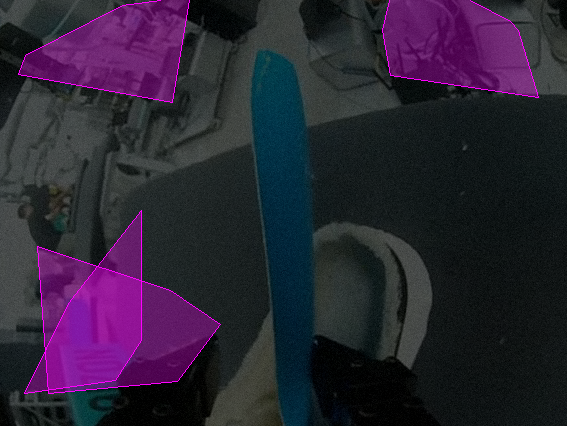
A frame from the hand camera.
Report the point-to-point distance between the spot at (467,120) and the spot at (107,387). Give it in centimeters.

Straight line: 57.0 cm.

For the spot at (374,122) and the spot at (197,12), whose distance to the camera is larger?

Probably the spot at (197,12).

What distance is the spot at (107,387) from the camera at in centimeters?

Depth: 32.5 cm.

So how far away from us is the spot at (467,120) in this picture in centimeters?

Around 13.9 cm.

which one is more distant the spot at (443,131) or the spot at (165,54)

That's the spot at (165,54).

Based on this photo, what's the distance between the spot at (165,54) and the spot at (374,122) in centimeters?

Straight line: 191.6 cm.

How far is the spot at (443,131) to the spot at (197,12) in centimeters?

Roughly 204.7 cm.

